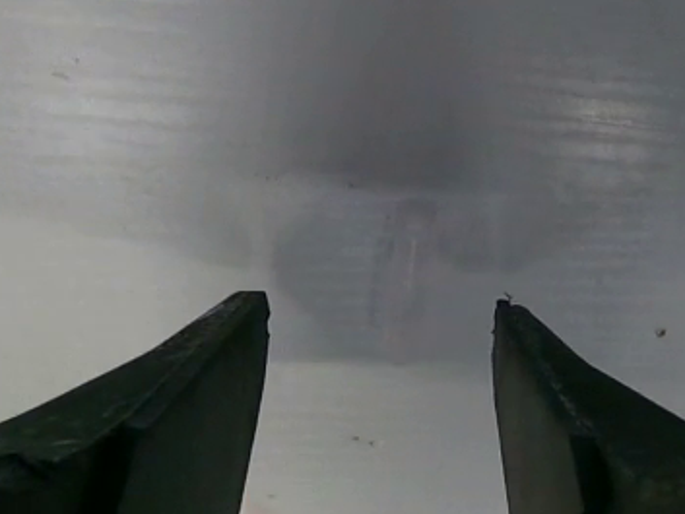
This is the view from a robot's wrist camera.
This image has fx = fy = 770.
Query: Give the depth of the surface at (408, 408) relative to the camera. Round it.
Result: The estimated depth of the surface at (408, 408) from the camera is 0.19 m.
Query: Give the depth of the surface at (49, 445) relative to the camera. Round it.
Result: The estimated depth of the surface at (49, 445) from the camera is 0.08 m.
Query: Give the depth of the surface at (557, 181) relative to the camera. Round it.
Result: The estimated depth of the surface at (557, 181) from the camera is 0.14 m.
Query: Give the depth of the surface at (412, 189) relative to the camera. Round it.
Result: The estimated depth of the surface at (412, 189) from the camera is 0.15 m.
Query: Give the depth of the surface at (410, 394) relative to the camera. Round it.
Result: The estimated depth of the surface at (410, 394) from the camera is 0.18 m.
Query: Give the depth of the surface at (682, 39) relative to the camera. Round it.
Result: The estimated depth of the surface at (682, 39) from the camera is 0.13 m.
